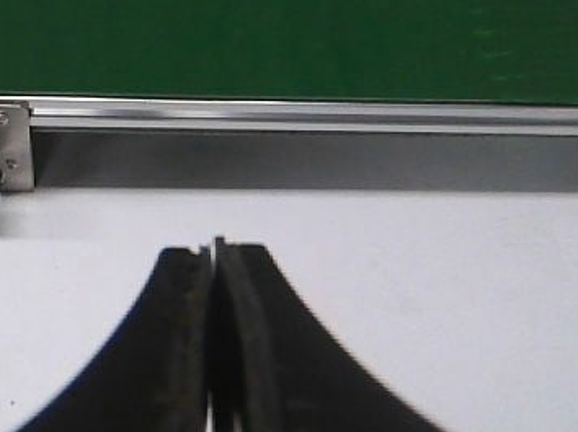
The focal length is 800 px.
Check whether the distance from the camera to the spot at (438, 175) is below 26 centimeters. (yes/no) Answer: No.
